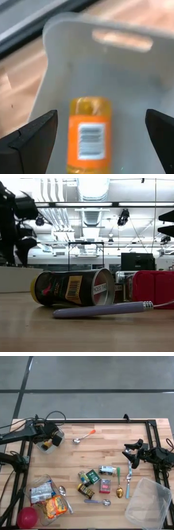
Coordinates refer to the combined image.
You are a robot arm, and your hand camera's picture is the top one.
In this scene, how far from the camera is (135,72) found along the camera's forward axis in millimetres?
201

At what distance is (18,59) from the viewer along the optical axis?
24.3 cm

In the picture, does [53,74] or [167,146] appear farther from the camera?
[53,74]

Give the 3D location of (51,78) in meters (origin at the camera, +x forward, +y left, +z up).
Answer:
(0.183, 0.041, 0.010)

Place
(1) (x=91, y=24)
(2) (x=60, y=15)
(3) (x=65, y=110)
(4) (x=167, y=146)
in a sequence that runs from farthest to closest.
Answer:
(2) (x=60, y=15), (3) (x=65, y=110), (1) (x=91, y=24), (4) (x=167, y=146)

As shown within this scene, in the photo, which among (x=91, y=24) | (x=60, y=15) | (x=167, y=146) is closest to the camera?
(x=167, y=146)

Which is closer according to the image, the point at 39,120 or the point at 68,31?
the point at 39,120

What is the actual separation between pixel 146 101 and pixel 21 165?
0.535 ft

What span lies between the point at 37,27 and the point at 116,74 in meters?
0.135

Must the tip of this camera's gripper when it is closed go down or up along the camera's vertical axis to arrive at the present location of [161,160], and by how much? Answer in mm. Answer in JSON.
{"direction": "down", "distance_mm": 21}

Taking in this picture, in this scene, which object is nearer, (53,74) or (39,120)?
(39,120)

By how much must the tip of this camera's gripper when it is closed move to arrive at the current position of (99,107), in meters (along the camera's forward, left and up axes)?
(0.041, -0.001, 0.000)

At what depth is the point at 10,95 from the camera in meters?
0.234

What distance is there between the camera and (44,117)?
0.092 metres

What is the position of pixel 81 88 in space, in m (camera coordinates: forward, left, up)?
(0.211, 0.007, -0.002)

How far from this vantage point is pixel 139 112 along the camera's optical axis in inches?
7.47

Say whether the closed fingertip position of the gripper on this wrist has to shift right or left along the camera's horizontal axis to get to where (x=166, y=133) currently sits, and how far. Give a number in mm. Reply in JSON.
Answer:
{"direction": "right", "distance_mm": 31}

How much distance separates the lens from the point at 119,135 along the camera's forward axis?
0.624ft

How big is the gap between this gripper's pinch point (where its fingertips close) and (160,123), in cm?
3.8

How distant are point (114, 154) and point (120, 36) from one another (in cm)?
15.5

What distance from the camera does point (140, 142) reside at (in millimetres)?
184

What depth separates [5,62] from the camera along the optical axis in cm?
24.7

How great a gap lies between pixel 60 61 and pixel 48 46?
0.031m

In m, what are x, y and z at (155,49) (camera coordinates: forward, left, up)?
(0.152, -0.067, 0.036)

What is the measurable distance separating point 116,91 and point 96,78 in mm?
32

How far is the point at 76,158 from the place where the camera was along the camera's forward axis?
0.142m

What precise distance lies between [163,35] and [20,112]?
20.3 cm
